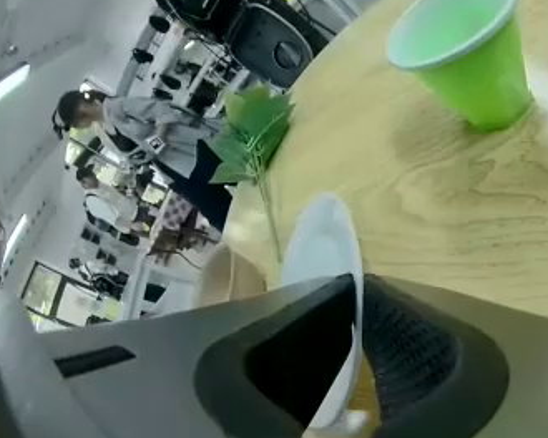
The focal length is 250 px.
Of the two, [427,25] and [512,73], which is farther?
[427,25]

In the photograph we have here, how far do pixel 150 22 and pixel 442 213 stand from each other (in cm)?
322.9

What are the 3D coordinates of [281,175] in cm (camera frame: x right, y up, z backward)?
(0.9, 6.0, -34.8)

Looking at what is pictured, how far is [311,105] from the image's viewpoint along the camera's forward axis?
35.6cm

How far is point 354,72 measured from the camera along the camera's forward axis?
0.907 feet

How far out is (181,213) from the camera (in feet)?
8.934

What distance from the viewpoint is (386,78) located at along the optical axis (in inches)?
8.35

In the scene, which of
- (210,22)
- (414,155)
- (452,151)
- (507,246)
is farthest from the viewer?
(210,22)

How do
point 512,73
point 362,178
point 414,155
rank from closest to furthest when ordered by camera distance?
point 512,73 → point 414,155 → point 362,178

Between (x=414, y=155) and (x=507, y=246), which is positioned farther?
(x=414, y=155)

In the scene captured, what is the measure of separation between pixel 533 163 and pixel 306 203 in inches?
8.21

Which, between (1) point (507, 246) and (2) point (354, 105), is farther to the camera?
(2) point (354, 105)

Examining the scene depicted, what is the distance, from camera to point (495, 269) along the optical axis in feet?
0.297

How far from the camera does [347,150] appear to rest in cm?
23.1

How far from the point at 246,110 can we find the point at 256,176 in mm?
104

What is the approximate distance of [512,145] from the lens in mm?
90

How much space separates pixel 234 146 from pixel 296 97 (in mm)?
156

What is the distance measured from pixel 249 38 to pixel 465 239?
4.290 feet

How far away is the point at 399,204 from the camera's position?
15.6 centimetres

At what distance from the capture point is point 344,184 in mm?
218

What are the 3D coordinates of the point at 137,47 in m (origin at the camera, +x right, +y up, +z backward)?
(-1.698, 1.778, -2.449)

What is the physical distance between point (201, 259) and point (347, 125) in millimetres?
3228

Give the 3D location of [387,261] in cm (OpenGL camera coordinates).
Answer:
(7.0, -3.0, -15.2)
